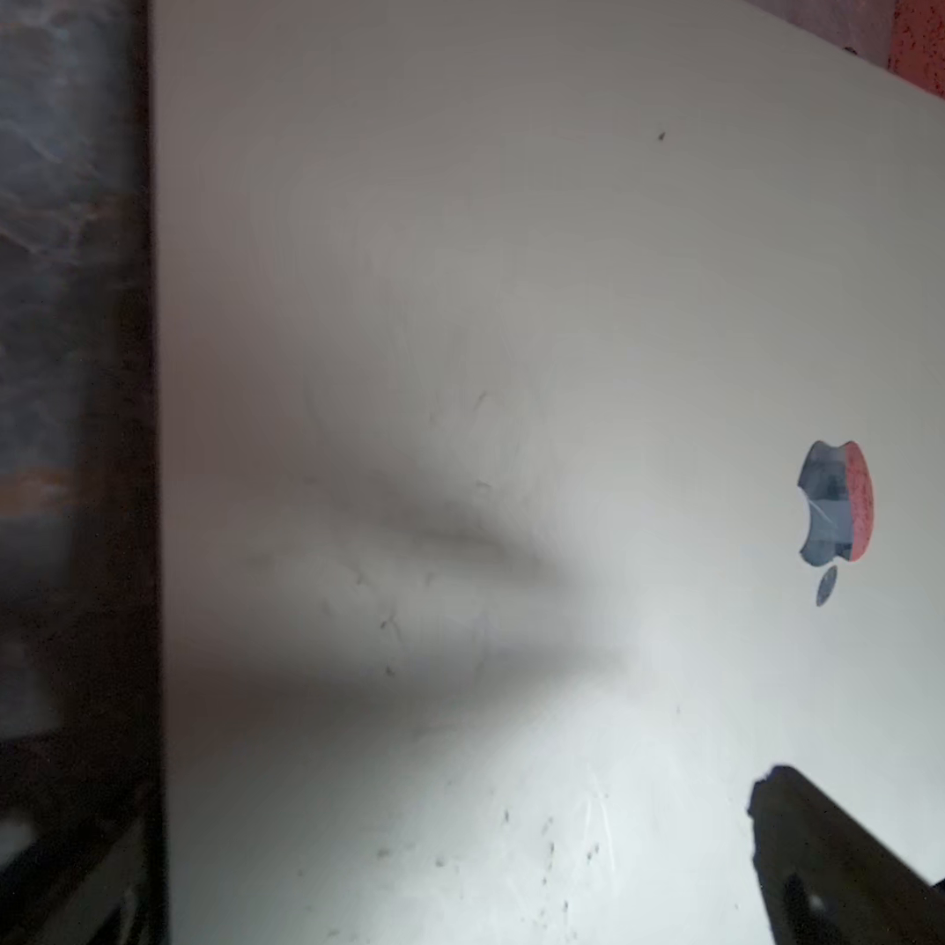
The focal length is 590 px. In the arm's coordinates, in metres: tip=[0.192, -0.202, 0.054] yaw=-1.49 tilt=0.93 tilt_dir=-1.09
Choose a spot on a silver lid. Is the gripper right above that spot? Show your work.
Silver lid: pixel (542, 351)
Where the gripper would land: (412, 767)
Offset right in the image ≈ 0.029 m
Offset up in the image ≈ 0.067 m
Image right, in the arm's axes = (cos(yaw), sin(yaw)) = (cos(-1.49), sin(-1.49)) = (0.081, -0.997)
Image up, in the arm's axes = (-sin(yaw), cos(yaw)) = (0.997, 0.081)
Move = offset right × image right + offset up × image up = 0.029 × (0.081, -0.997) + 0.067 × (0.997, 0.081) = (0.069, -0.023) m
New position = tip + move = (0.192, -0.202) + (0.069, -0.023) = (0.261, -0.225) m
Length of the move = √(0.069² + (-0.023)²) = 0.073 m
Lined up (within 0.02 m)? 0.073 ≥ 0.02, so no
